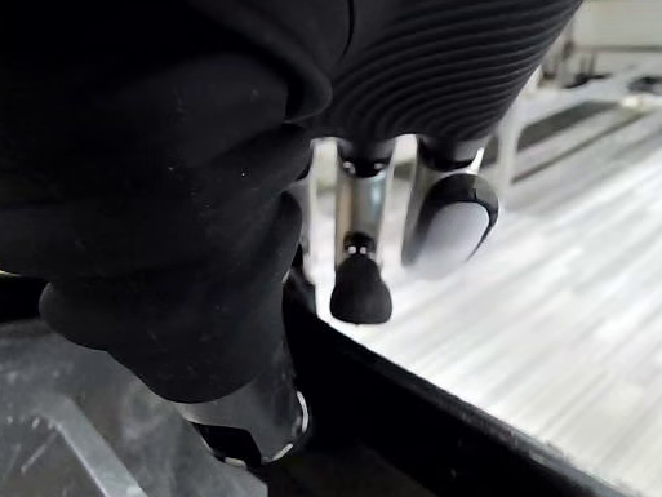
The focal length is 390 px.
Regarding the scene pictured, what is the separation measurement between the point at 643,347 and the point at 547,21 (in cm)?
94.2

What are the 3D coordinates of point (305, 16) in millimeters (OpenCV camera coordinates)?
(-4, -30, 54)

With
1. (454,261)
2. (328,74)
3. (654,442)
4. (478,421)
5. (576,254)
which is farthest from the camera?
(576,254)

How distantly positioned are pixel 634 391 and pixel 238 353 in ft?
2.836

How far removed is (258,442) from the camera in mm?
86

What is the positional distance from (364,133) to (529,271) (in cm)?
103.0

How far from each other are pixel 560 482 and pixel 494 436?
0.015 m

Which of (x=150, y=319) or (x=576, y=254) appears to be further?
(x=576, y=254)

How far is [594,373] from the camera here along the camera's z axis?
0.738 metres

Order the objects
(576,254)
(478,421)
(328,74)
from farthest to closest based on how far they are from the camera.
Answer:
(576,254) > (478,421) > (328,74)

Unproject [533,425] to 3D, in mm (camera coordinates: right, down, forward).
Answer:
(335, 294, 650)

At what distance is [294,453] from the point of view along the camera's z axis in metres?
0.103

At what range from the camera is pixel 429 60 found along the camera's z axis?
0.071m

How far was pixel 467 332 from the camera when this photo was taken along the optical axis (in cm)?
83.9

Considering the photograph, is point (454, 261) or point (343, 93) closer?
point (343, 93)

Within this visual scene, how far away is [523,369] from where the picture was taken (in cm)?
75.2

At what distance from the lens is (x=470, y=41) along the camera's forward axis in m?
0.068

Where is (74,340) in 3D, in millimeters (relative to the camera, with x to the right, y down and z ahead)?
(-45, 16, 64)

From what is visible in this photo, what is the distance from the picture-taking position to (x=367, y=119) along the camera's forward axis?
86 mm

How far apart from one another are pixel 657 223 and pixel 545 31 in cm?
137.3

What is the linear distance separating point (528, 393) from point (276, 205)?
0.778 m

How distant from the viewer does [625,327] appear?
83.5 cm

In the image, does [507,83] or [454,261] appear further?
[454,261]
